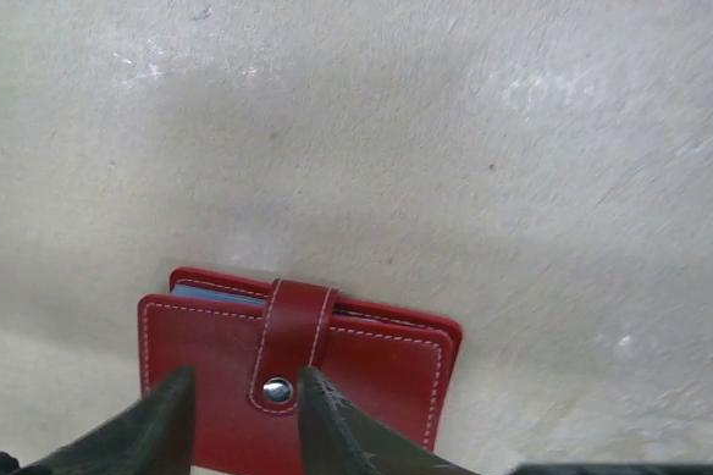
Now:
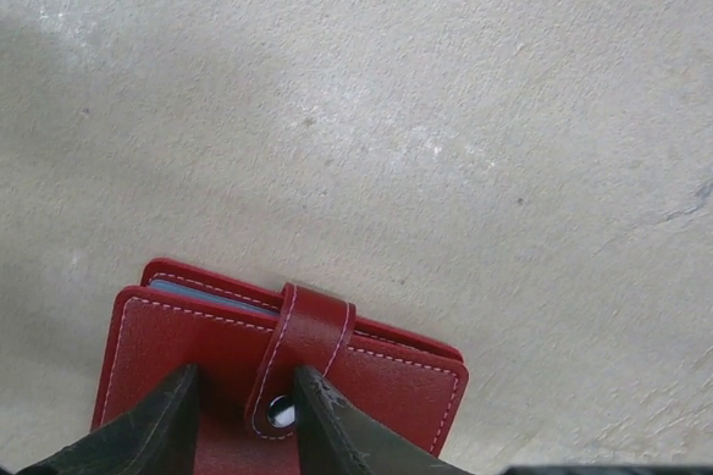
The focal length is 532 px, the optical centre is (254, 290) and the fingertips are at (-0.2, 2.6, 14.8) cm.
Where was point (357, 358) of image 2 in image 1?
[348, 337]
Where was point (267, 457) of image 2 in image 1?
[269, 429]
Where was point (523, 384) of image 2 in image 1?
[545, 350]
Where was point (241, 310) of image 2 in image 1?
[234, 305]
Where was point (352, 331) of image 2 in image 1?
[336, 315]
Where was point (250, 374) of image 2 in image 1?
[248, 357]
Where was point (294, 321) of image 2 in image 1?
[280, 312]
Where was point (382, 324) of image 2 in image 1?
[375, 303]
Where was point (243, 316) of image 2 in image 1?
[236, 310]
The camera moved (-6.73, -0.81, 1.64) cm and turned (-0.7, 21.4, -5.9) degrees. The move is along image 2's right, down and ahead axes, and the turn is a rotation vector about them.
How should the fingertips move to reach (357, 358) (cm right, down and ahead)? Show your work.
Match in image 1: (348, 337)
Lens distortion: small
With the camera's turn undone = (348, 337) rotated by (0.7, -21.4, 5.9) degrees = (142, 330)
Parallax in x = 142 − 357 = -215 px
Pixels from centre = 142 − 254 = -112 px
Depth = (focal length × move right − pixels from centre × move ahead) / parallax = (532 × (-6.73) − (-112) × 1.64) / (-215) = (-3580.36 − (-183.68)) / (-215) = -3396.68 / (-215) = 15.8 cm
Right of the camera = (x − centre x) × depth / focal length = (357 − 254) × 15.8 / 532 = 3.1 cm
Down from the camera = (y − centre y) × depth / focal length = (358 − 290) × 15.8 / 532 = 2.0 cm
From the fingertips = (right, down, depth) − fingertips = (3.1, 2.0, 15.8) − (-0.2, 2.6, 14.8) = (3.3, -0.6, 1.0) cm
Between the fingers? maybe
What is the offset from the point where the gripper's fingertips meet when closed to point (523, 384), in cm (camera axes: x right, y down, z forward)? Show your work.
Match in image 1: (545, 350)
Lens distortion: small
With the camera's turn undone = (545, 350) rotated by (0.7, -21.4, 5.9) degrees = (316, 354)
Parallax in x = 316 − 523 = -207 px
Pixels from centre = 316 − 254 = 62 px
Depth = (focal length × move right − pixels from centre × move ahead) / parallax = (532 × (-6.73) − 62 × 1.64) / (-207) = (-3580.36 − 101.68) / (-207) = -3682.04 / (-207) = 17.8 cm
Right of the camera = (x − centre x) × depth / focal length = (523 − 254) × 17.8 / 532 = 9.0 cm
Down from the camera = (y − centre y) × depth / focal length = (384 − 290) × 17.8 / 532 = 3.1 cm
From the fingertips = (right, down, depth) − fingertips = (9.0, 3.1, 17.8) − (-0.2, 2.6, 14.8) = (9.2, 0.5, 3.0) cm
Between the fingers? no
